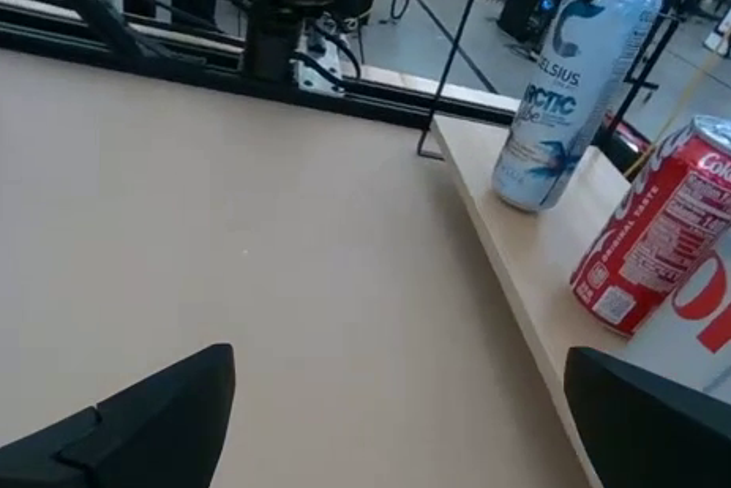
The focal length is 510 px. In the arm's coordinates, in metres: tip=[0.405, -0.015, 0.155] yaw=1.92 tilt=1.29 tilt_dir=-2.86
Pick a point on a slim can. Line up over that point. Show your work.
Slim can: pixel (564, 103)
Spot straight below the gripper: below the image
Offset right in the image ≈ 0.131 m
Offset up in the image ≈ 0.264 m
Image right, in the arm's axes = (cos(yaw), sin(yaw)) = (cos(1.92), sin(1.92)) = (-0.342, 0.940)
Image up, in the arm's axes = (-sin(yaw), cos(yaw)) = (-0.940, -0.342)
Move = offset right × image right + offset up × image up = 0.131 × (-0.342, 0.940) + 0.264 × (-0.940, -0.342) = (-0.293, 0.033) m
Target = tip + move = (0.405, -0.015) + (-0.293, 0.033) = (0.112, 0.018) m
Distance to move = √((-0.293)² + 0.033²) = 0.295 m
Lined up before the move (within 0.02 m)? 0.295 ≥ 0.02, so no
